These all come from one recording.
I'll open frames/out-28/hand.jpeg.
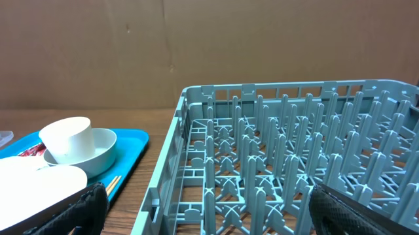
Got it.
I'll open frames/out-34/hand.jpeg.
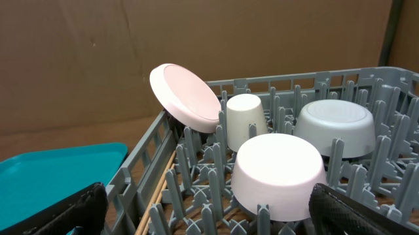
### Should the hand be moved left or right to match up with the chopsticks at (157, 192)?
left

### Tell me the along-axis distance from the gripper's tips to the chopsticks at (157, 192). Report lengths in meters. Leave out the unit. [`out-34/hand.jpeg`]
0.165

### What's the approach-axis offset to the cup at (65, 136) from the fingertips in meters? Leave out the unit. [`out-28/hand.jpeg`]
0.223

